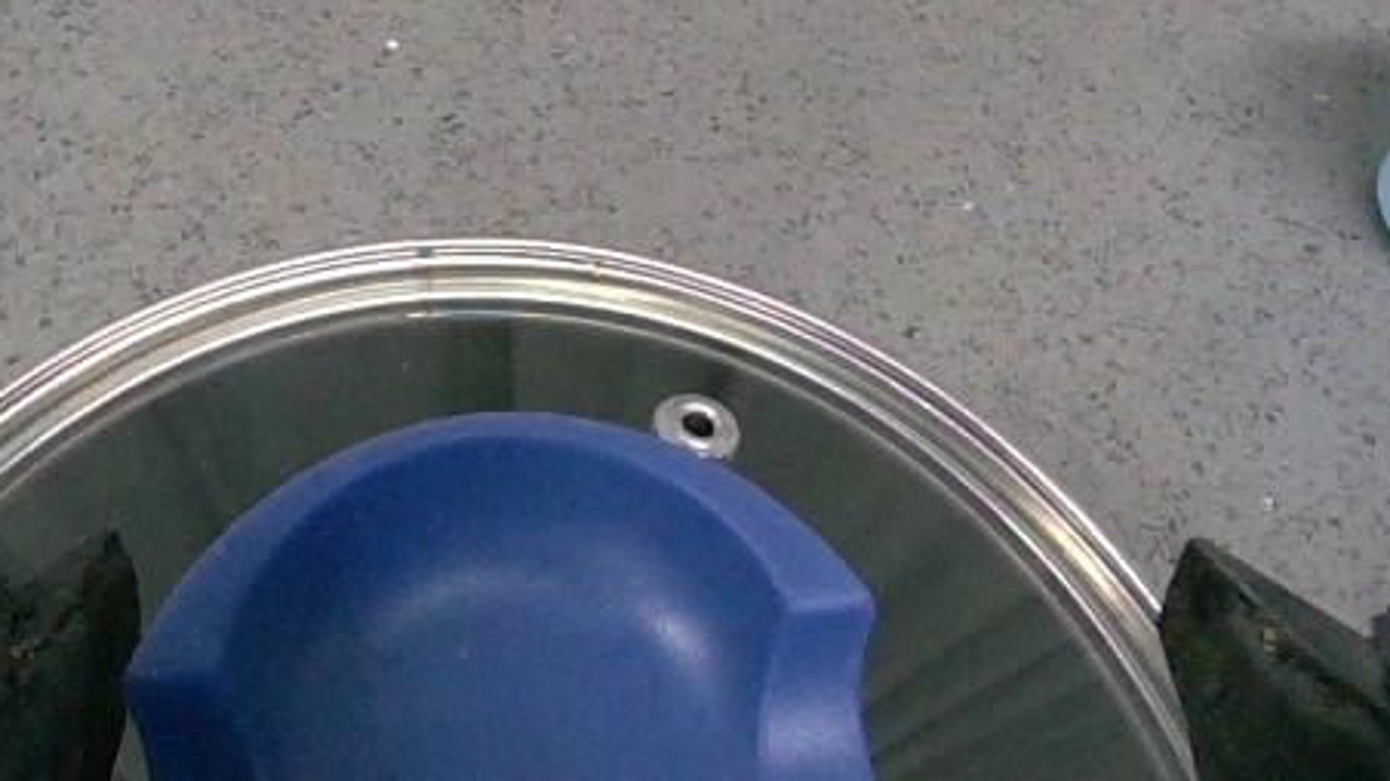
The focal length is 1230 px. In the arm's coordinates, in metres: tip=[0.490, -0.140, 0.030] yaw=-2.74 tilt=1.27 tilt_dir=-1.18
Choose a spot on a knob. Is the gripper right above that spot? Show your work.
Knob: pixel (527, 770)
Where the gripper would land: (647, 582)
Offset right in the picture ~ -0.010 m
Offset up in the picture ~ -0.019 m
Picture right, in the arm's axes = (cos(yaw), sin(yaw)) = (cos(-2.74), sin(-2.74)) = (-0.920, -0.391)
Picture up, in the arm's axes = (-sin(yaw), cos(yaw)) = (0.391, -0.920)
Move = offset right * picture right + offset up * picture up = -0.010 * (-0.920, -0.391) + (-0.019) * (0.391, -0.920) = (0.002, 0.021) m
New position = tip + move = (0.490, -0.140) + (0.002, 0.021) = (0.492, -0.119) m
Distance to move = sqrt(0.002**2 + 0.021**2) = 0.021 m
Lined up (within 0.02 m)? 0.021 >= 0.02, so no
